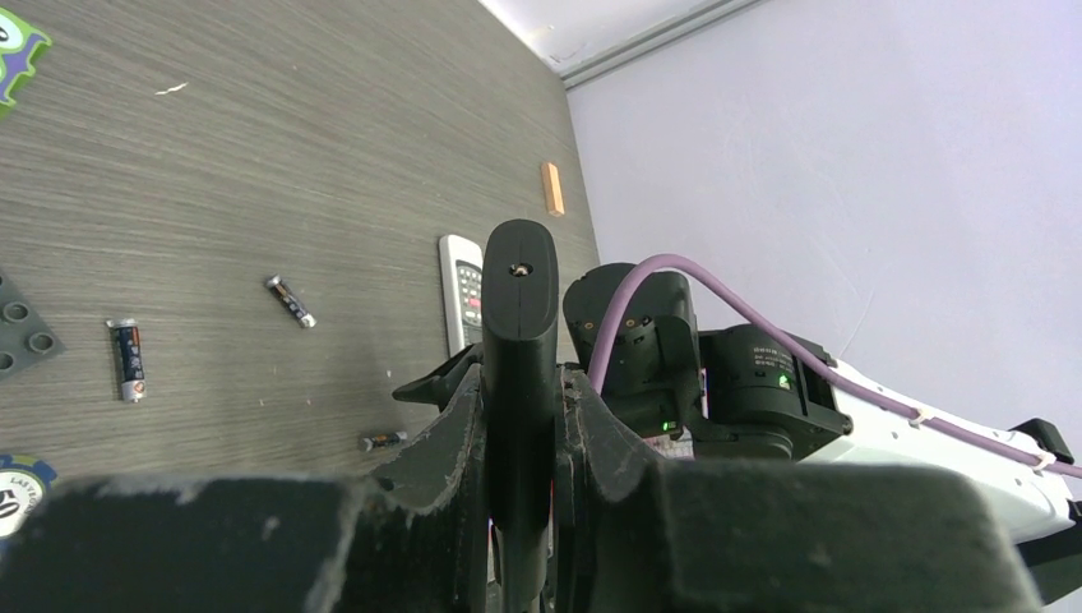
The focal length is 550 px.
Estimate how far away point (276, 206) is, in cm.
38.6
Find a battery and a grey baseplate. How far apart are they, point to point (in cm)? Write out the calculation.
Battery: pixel (121, 326), depth ≈ 27.8 cm
Grey baseplate: pixel (32, 345), depth ≈ 24.1 cm
Difference in the image plane ≈ 1.3 cm
Depth difference = 27.8 - 24.1 = 3.7 cm
Distance = sqrt(difference in the image plane^2 + depth difference^2) = sqrt(1.3^2 + 3.7^2) = 3.9 cm
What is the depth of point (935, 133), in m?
0.74
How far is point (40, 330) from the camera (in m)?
0.25
